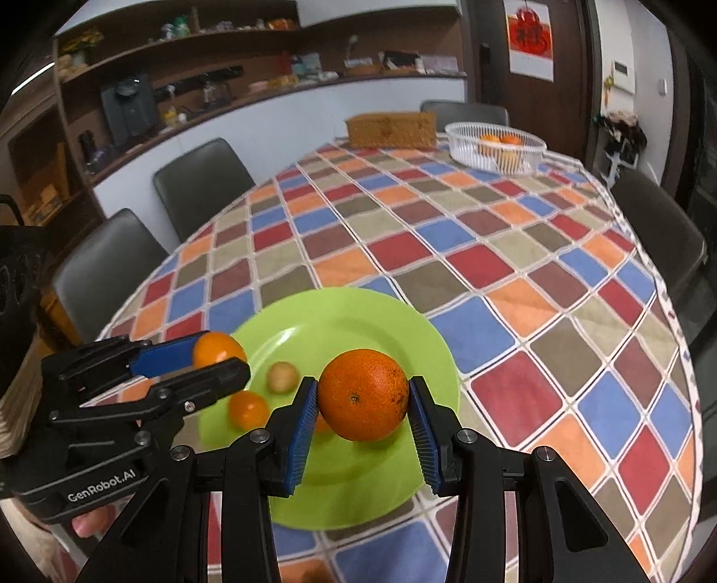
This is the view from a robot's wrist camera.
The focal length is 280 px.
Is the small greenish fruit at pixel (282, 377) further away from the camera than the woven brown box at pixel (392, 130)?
Nope
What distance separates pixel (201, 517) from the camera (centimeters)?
4.9 cm
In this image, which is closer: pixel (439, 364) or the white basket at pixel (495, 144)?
Pixel (439, 364)
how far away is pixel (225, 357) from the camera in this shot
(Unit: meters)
0.136 m
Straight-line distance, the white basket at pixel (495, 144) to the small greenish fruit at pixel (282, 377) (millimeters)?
572 mm
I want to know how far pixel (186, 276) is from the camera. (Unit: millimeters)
393 mm
